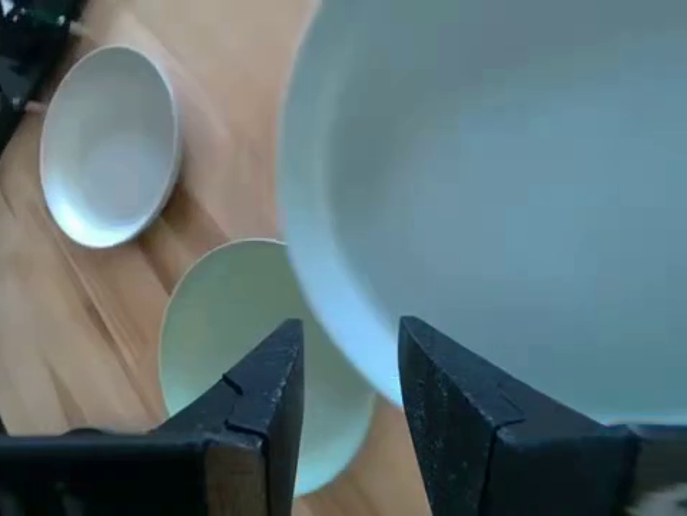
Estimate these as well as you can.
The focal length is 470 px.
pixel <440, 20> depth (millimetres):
171
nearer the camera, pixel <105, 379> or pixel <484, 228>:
pixel <484, 228>
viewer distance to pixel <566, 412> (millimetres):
66
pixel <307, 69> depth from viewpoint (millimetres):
170
